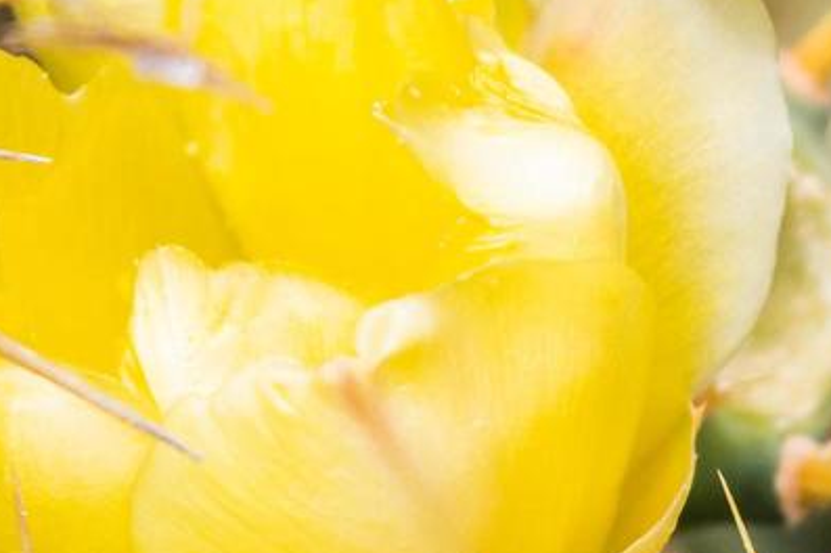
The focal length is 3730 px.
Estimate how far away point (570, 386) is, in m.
0.17
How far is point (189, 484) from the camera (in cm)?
16.9
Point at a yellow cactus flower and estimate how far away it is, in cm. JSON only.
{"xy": [310, 311], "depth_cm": 17.6}
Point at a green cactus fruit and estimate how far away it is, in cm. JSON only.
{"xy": [794, 359], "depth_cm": 20.2}
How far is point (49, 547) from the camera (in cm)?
17.4
